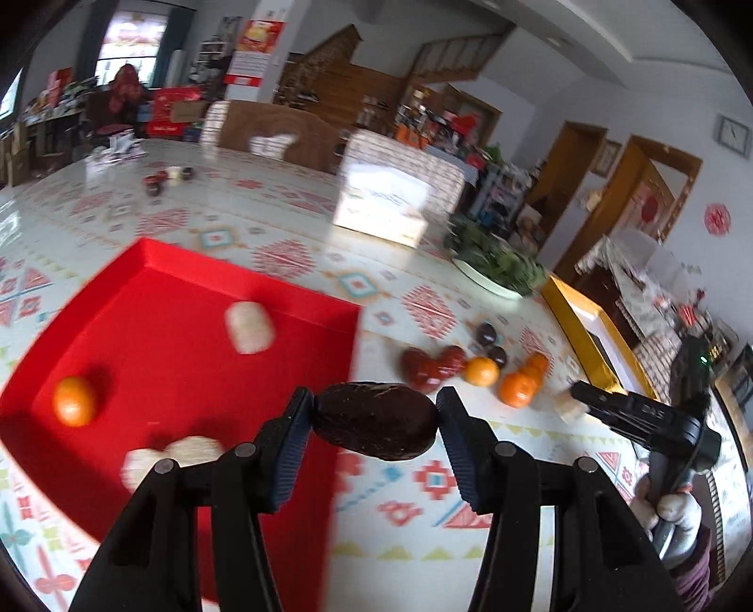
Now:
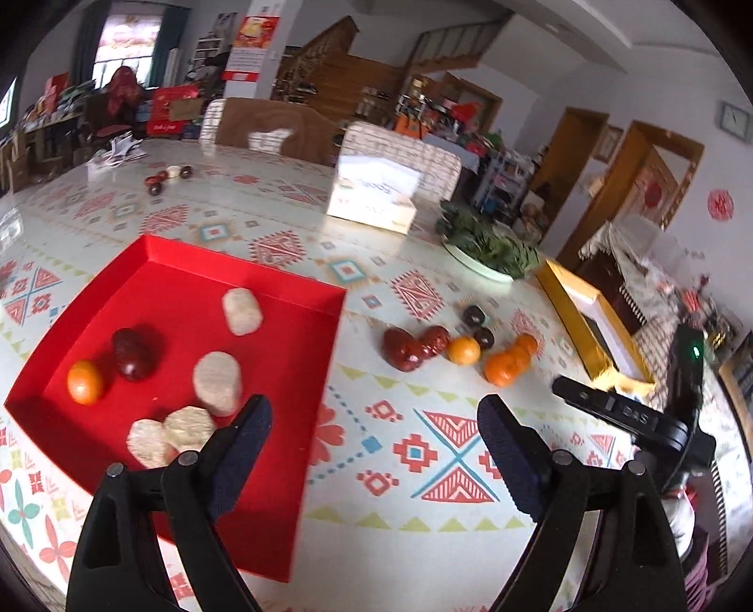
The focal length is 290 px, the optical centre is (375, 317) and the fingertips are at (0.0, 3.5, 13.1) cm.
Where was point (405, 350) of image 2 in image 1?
[423, 372]
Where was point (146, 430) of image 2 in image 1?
[143, 461]
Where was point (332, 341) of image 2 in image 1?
[348, 362]
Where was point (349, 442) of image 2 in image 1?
[368, 471]
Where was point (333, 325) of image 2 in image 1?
[348, 344]
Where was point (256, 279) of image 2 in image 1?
[263, 291]
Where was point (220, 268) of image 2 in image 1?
[224, 278]
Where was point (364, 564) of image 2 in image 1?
[390, 597]
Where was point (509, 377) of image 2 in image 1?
[525, 398]
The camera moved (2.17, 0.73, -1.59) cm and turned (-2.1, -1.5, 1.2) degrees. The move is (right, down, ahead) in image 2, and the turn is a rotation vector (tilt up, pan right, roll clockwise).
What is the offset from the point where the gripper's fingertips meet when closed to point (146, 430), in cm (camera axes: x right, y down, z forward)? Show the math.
Match in image 1: (143, 461)
Lens distortion: too large to triangulate
Depth by eye ≈ 12.7 cm
Right of the camera ≈ -14.2 cm
Down from the camera ≈ 7.0 cm
From the fingertips = (right, down, depth) - fingertips = (-14.2, 7.0, 12.7) - (0.0, 3.5, 13.1) = (-14.2, 3.5, -0.4) cm
Between the fingers? no
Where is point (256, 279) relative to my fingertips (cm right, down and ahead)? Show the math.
Match in image 1: (263, 291)
Lens distortion: too large to triangulate
Depth by eye ≈ 25.8 cm
Right of the camera ≈ -11.4 cm
Down from the camera ≈ -3.6 cm
From the fingertips = (right, down, depth) - fingertips = (-11.4, -3.6, 25.8) - (0.0, 3.5, 13.1) = (-11.4, -7.1, 12.7) cm
Between the fingers? no
